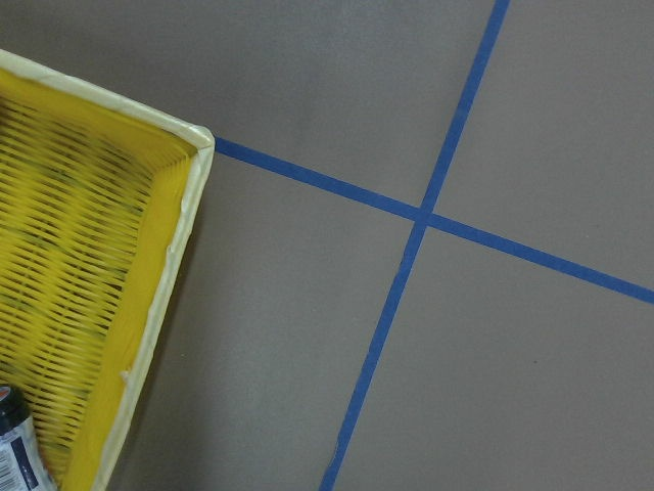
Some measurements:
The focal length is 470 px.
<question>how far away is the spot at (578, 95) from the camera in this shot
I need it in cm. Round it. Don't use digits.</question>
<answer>Thirty-six centimetres.</answer>
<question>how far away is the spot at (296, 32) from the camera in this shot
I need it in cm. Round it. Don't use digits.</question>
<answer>Thirty-three centimetres.</answer>
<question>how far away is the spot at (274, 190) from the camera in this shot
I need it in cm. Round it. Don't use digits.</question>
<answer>Thirty-four centimetres.</answer>
